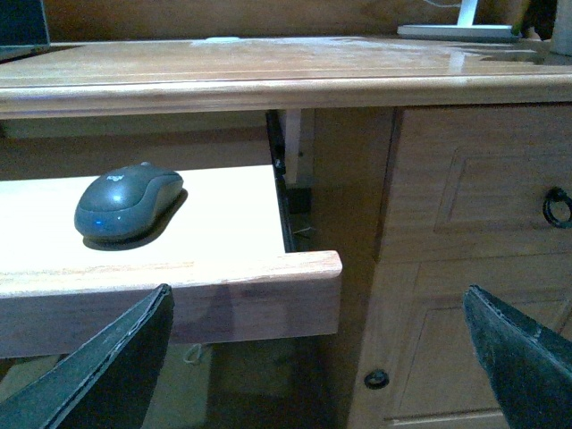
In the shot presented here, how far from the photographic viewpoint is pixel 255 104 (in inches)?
12.80

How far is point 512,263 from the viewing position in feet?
1.521

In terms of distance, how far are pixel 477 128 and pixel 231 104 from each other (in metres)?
0.247

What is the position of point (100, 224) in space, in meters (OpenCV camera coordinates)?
(-0.117, 0.004, 0.222)

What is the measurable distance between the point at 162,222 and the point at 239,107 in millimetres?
134

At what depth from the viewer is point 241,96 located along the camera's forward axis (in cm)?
32.0

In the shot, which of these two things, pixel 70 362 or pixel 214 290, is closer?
pixel 70 362

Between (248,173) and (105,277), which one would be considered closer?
(105,277)

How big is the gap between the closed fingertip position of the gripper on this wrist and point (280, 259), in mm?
84

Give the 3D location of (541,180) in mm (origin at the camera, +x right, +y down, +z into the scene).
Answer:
(288, -44, 398)

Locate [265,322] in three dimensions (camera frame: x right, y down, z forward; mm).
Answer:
(-11, 53, 184)

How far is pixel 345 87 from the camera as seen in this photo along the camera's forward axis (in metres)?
0.321

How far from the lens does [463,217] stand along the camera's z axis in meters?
0.418

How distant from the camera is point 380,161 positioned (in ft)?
1.353

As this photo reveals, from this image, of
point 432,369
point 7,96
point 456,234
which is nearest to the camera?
point 7,96

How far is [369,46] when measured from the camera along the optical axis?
1.877 ft

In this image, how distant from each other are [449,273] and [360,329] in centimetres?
15.9

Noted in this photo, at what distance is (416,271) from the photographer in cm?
46.2

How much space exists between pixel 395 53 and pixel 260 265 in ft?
1.414

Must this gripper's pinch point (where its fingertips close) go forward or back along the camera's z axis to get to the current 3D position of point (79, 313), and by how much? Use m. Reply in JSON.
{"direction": "forward", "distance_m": 0.069}

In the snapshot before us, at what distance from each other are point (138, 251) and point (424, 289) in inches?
15.18

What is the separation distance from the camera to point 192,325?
0.590 ft

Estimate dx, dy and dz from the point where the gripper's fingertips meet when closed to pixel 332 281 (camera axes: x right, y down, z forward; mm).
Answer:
(15, 9, 77)

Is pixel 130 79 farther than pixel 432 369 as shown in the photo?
No

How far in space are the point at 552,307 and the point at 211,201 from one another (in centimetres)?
53.2

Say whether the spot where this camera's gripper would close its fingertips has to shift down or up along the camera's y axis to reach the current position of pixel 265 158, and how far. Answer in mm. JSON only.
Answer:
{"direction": "up", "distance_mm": 82}

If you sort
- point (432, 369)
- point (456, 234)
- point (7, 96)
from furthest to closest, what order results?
point (432, 369) → point (456, 234) → point (7, 96)
